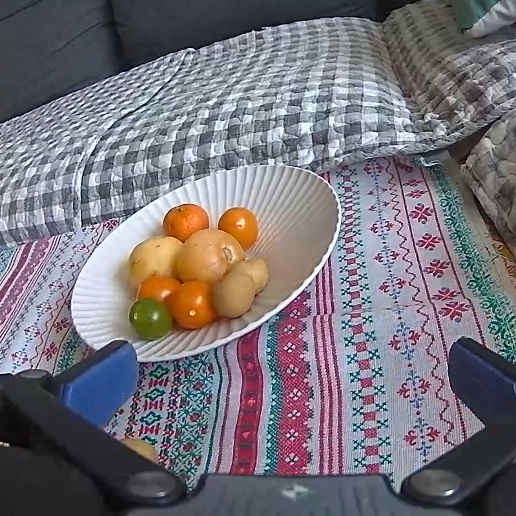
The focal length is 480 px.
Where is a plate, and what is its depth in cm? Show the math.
Location: (294, 205)
Edges: (79, 334), (334, 192)
Span in pixels = √((334 − 79)² + (334 − 192)²) = 292 px
Physical span ≈ 20.6 cm
Distance from the camera = focal length × physical span / span in pixels = 480 × 20.6 / 292 = 33.9 cm
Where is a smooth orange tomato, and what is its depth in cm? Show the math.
Location: (190, 305)
Edges: (184, 283), (199, 327)
Span in pixels = √((199 − 184)² + (327 − 283)²) = 46 px
Physical span ≈ 2.9 cm
Distance from the camera = focal length × physical span / span in pixels = 480 × 2.9 / 46 = 30.3 cm
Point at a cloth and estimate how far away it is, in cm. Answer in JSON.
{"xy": [330, 92], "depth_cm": 48.3}
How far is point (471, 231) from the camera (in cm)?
32.4
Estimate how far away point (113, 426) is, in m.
0.280
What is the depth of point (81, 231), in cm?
49.8
